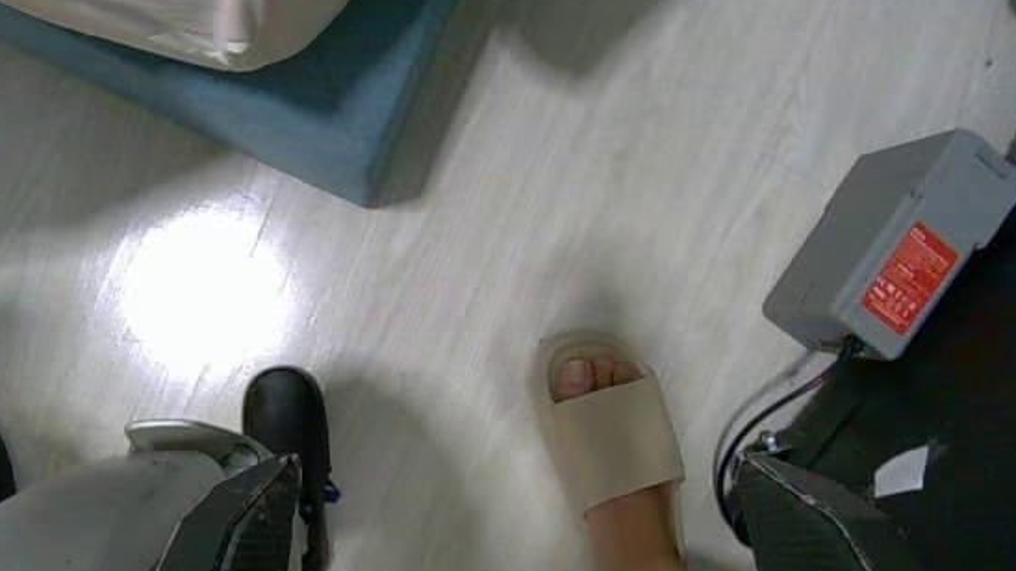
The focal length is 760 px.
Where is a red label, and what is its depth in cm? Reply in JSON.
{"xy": [911, 280], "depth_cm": 60.5}
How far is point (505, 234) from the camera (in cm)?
69.2
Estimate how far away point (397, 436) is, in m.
0.705
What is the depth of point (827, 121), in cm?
72.9
